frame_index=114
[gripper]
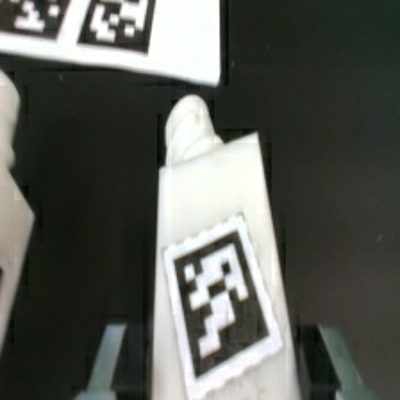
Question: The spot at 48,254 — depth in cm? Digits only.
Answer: 13

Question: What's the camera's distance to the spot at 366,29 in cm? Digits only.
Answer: 23

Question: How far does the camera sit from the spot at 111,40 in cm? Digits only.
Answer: 20

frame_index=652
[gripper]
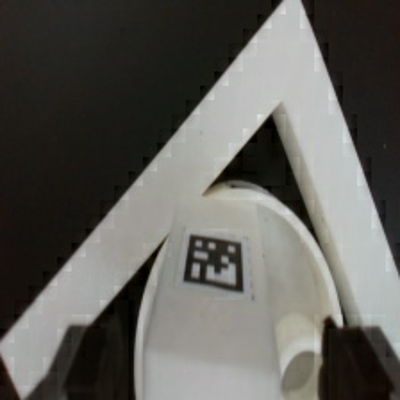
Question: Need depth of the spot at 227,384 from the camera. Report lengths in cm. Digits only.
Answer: 7

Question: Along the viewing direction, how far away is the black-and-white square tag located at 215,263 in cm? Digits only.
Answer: 10

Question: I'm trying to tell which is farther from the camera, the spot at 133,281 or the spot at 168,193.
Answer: spot at 133,281

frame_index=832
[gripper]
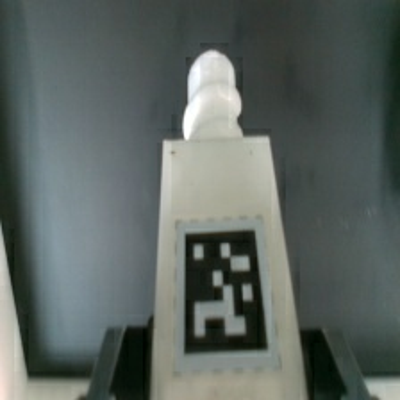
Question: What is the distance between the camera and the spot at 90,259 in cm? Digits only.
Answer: 18

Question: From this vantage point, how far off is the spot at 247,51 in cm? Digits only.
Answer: 15

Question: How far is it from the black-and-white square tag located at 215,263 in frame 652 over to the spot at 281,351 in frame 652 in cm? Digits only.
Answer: 6

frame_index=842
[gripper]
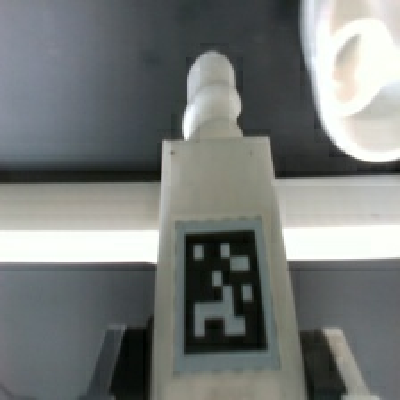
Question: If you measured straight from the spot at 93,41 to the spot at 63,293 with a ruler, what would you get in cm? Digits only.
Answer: 18

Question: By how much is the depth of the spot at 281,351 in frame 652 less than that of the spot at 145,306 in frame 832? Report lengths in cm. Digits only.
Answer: 5

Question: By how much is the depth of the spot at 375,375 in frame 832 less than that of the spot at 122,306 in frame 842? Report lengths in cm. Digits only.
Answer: 12

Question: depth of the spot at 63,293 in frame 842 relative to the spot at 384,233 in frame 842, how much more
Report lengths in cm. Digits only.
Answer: 9

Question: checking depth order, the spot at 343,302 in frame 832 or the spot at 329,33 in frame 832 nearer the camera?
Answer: spot at 329,33 in frame 832

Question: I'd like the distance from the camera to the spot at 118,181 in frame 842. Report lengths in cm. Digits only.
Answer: 23

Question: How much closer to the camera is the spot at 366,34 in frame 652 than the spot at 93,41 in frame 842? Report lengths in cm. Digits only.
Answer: 3

